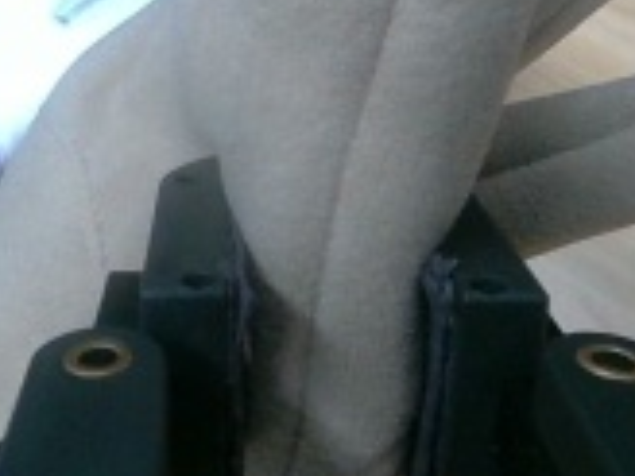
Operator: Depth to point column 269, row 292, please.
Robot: 8.8 cm
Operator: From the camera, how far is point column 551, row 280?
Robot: 25.5 cm
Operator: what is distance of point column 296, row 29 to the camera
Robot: 8.1 cm
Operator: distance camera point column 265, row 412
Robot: 9.1 cm
